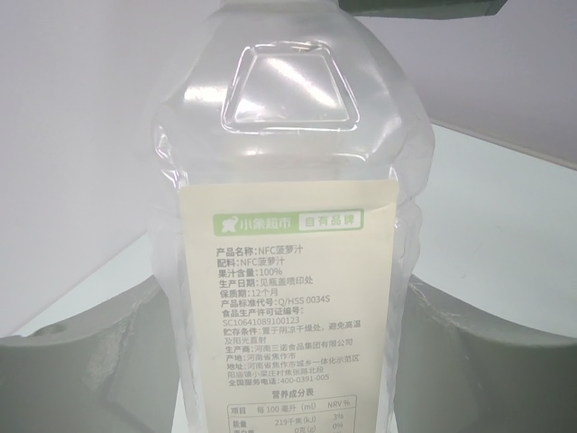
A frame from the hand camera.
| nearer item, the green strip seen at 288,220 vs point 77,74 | The green strip seen at 288,220. |
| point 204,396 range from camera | 0.100 m. |
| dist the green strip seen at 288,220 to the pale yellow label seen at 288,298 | 0.021 m. |
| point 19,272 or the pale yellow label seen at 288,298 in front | The pale yellow label seen at 288,298. |
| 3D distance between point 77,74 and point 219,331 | 0.629 m. |
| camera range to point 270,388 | 0.100 m. |
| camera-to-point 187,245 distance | 0.089 m. |
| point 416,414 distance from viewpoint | 0.098 m. |
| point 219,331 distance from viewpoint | 0.095 m. |
